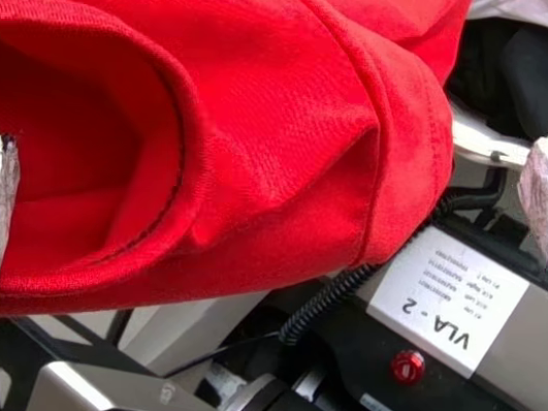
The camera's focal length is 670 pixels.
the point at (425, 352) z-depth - 23 inches
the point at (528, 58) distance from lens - 19 inches
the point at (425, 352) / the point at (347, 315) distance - 3 inches
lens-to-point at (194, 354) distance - 27 inches
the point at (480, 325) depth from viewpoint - 22 inches
